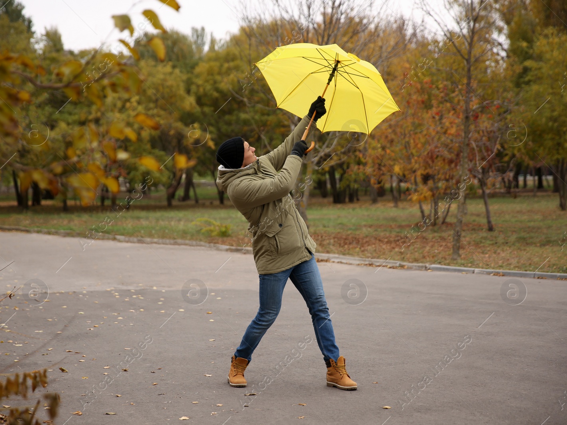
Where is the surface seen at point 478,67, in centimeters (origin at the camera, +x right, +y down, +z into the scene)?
(901, -670, 2531)

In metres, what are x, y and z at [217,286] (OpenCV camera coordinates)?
(-1.13, 1.27, 9.30)

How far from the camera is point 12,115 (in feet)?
5.79

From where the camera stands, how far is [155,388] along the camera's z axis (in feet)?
14.8

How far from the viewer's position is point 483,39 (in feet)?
41.4

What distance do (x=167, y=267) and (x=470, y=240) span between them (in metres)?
9.11

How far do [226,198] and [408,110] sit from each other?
29.0 m

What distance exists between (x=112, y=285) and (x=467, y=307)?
575 cm

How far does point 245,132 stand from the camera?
36213mm

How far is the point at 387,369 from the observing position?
4.99 metres

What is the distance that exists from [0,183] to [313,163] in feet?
80.4

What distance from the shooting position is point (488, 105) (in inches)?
552

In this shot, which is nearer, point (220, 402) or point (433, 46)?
point (220, 402)

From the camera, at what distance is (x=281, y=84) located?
5.08 metres

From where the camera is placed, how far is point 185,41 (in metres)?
43.6

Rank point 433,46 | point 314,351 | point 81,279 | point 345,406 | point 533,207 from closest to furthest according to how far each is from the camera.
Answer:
point 345,406
point 314,351
point 81,279
point 433,46
point 533,207

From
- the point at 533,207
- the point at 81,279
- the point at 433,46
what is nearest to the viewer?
the point at 81,279

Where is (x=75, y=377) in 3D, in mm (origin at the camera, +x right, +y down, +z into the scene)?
(-1824, 1444, 4740)

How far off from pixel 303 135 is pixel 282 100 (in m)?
0.72

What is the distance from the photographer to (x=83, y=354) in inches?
213

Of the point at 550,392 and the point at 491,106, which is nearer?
the point at 550,392

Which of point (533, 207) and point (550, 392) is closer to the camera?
point (550, 392)

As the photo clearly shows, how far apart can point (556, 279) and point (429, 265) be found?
7.73 ft
